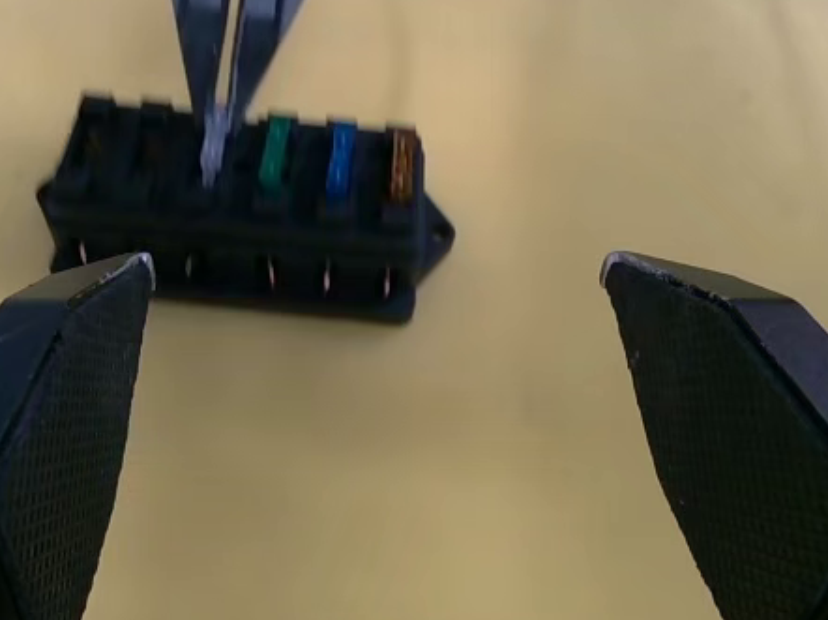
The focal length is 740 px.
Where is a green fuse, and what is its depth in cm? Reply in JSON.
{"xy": [280, 124], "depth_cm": 17.8}
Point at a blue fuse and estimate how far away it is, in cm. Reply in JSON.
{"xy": [341, 130], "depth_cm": 18.0}
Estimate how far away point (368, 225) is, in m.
0.17
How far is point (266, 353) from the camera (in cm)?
18.3
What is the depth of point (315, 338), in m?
0.19
